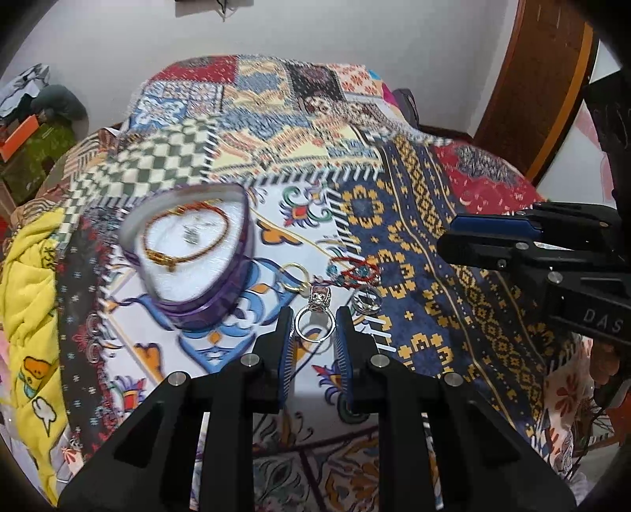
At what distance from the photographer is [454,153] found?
11.12 inches

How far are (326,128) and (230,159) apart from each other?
0.385 feet

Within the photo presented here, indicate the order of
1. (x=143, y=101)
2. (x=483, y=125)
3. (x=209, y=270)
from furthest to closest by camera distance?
(x=483, y=125) > (x=143, y=101) > (x=209, y=270)

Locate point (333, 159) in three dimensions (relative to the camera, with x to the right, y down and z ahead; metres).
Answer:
(0.016, -0.089, 0.218)

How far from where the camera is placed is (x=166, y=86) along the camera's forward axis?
1.298 ft

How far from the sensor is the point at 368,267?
0.18m

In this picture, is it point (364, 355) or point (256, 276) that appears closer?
point (364, 355)

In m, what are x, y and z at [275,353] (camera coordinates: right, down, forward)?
(-0.015, 0.037, 0.084)

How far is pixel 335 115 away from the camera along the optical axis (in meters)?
0.50

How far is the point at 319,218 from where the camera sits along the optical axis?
0.20m

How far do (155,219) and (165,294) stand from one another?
0.199ft

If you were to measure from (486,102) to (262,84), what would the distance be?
202.8 centimetres

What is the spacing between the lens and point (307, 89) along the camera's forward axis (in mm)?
514

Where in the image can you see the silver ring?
(315, 323)

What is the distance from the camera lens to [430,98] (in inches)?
56.26

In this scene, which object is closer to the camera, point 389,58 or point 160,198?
point 160,198

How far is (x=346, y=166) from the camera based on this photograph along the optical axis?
21.7 cm

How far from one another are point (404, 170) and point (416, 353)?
186 millimetres
